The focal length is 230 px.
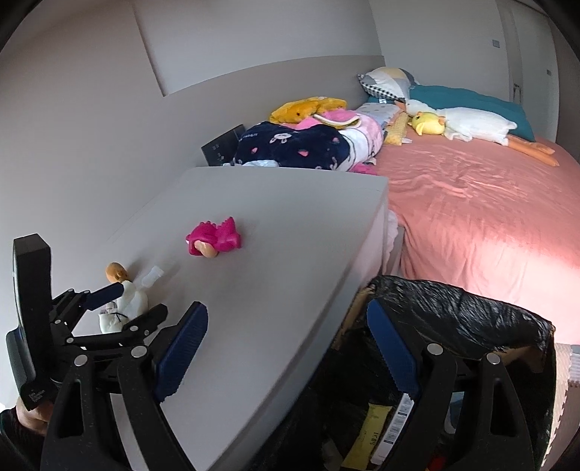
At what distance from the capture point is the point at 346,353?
273 mm

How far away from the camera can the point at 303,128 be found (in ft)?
2.041

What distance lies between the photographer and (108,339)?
121 mm

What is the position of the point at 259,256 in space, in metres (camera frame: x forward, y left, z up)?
(0.251, 0.034, -0.023)

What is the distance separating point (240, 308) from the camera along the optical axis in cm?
20.5

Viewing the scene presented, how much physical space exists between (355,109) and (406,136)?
48.9 centimetres

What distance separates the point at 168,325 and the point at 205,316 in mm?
139

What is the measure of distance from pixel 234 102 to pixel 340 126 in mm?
349

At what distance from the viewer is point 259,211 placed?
317 millimetres

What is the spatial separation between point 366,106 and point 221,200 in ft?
4.563

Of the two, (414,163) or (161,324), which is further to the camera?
(414,163)

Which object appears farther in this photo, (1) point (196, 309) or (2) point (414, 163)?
(2) point (414, 163)

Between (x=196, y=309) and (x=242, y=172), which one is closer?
(x=196, y=309)

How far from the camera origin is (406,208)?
65.8 cm

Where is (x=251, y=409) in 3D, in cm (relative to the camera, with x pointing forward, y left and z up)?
(13.2, 2.9, -12.8)

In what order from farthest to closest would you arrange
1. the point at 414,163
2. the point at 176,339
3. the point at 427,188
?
the point at 414,163 > the point at 427,188 > the point at 176,339

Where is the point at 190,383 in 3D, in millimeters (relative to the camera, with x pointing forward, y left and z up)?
(154, 86, -127)

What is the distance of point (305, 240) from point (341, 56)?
4.752 feet

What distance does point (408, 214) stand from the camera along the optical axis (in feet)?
2.132

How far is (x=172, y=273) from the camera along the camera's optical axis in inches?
10.45

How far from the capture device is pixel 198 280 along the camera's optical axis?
0.246 m

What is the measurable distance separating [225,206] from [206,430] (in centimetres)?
30.6

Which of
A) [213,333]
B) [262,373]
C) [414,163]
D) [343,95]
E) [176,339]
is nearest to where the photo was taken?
[176,339]
